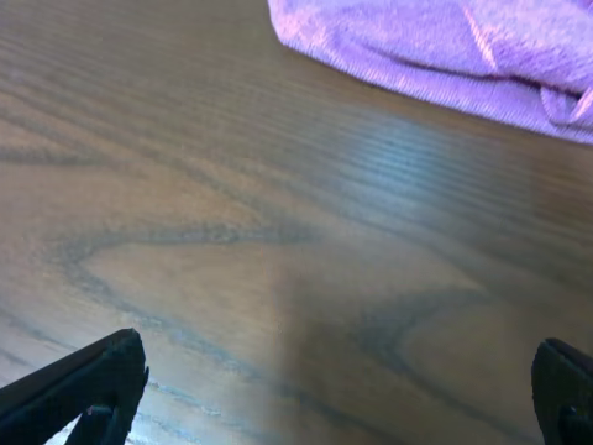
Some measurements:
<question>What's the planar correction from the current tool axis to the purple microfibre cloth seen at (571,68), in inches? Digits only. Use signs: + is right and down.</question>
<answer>4.2, -2.3</answer>
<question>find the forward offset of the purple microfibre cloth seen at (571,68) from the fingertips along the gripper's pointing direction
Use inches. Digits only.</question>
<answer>4.8</answer>
